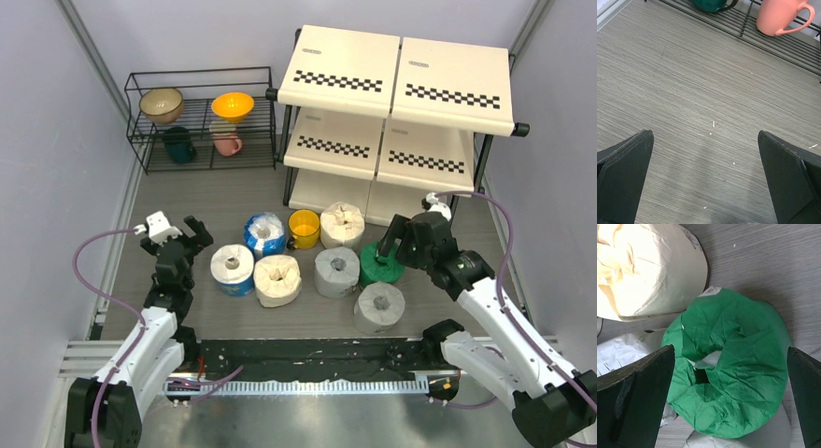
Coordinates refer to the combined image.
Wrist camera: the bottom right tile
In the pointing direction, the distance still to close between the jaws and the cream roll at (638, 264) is 77mm.
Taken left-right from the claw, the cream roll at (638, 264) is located 79mm left.
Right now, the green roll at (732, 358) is 7mm from the gripper tips.
